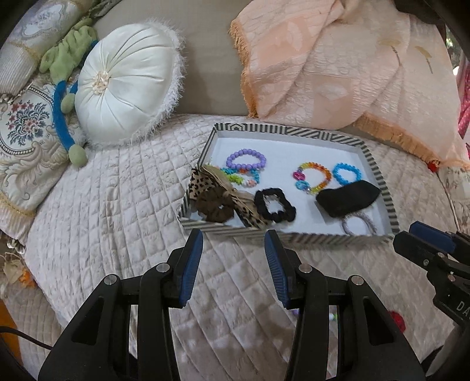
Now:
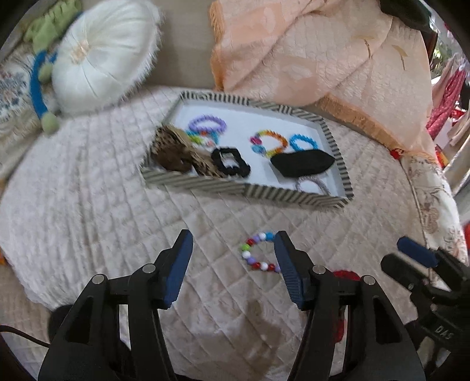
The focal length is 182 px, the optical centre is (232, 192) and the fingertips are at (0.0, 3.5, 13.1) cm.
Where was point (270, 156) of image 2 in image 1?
[315, 193]
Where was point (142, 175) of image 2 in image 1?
[181, 222]
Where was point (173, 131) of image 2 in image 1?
[210, 172]
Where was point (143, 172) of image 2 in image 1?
[181, 221]
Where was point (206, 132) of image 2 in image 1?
[246, 170]
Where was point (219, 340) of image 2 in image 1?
out of view
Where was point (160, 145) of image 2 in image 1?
[198, 188]
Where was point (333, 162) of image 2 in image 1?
[378, 194]
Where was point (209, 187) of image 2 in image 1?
[254, 235]
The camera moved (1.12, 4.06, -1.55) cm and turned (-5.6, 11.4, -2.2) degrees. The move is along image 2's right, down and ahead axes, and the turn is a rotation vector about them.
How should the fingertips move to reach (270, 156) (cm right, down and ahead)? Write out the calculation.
In image 1: (315, 193)
Lens distortion: too large to triangulate
Depth: about 31.1 cm
Right of the camera: about 6.6 cm
Down from the camera: about -6.4 cm
Offset = (right, down, depth) - fingertips = (6.6, -6.4, 31.1) - (0.0, 3.5, 13.1) = (6.6, -9.9, 18.0) cm
If I closed now, would that point be between the fingertips? no
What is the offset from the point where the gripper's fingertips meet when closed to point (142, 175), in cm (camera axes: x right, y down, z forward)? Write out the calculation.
In image 1: (181, 222)
Lens distortion: too large to triangulate
Depth: about 23.5 cm
Right of the camera: about -12.7 cm
Down from the camera: about -2.5 cm
Offset = (right, down, depth) - fingertips = (-12.7, -2.5, 23.5) - (0.0, 3.5, 13.1) = (-12.7, -6.0, 10.4) cm
If I closed now, would that point be between the fingertips? no
